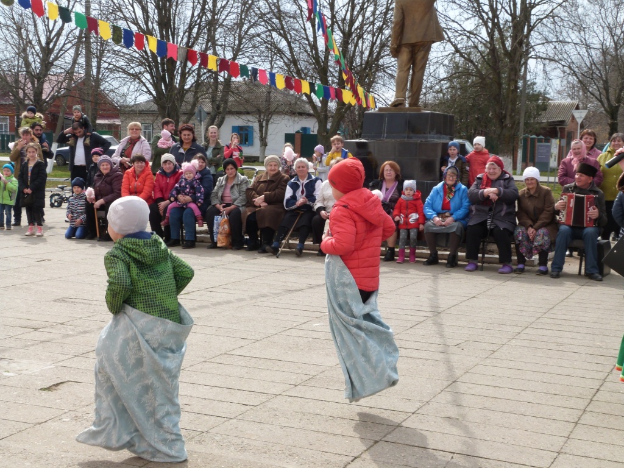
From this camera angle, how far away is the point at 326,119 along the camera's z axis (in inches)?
1454

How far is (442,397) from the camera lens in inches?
215

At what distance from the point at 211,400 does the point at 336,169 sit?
1727 millimetres

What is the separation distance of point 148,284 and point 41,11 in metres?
8.04

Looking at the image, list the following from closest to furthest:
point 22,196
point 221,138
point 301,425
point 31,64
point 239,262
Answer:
1. point 301,425
2. point 239,262
3. point 22,196
4. point 31,64
5. point 221,138

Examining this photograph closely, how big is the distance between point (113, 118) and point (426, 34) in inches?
1690

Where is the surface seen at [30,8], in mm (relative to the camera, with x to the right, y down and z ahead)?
(-3824, -3070, 10875)

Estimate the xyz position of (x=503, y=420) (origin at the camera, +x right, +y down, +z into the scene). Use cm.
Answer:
(119, 116, 498)

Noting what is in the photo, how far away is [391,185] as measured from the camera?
12617mm

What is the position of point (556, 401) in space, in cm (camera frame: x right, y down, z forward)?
(165, 113, 539)

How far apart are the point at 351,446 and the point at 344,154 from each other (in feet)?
34.6

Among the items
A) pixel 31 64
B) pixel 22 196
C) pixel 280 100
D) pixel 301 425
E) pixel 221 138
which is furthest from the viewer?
pixel 221 138

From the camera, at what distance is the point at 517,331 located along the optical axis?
24.9 feet

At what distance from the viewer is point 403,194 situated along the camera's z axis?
12422 mm

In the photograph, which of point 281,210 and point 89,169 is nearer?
point 281,210

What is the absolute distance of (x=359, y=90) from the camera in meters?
15.8

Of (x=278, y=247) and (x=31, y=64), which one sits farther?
(x=31, y=64)

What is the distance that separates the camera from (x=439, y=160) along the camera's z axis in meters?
14.0

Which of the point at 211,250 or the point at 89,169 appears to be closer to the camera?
the point at 211,250

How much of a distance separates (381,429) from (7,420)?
2.24m

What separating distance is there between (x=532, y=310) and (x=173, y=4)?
84.3 ft

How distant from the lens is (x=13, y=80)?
39.2 m

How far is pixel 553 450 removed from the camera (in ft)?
14.7
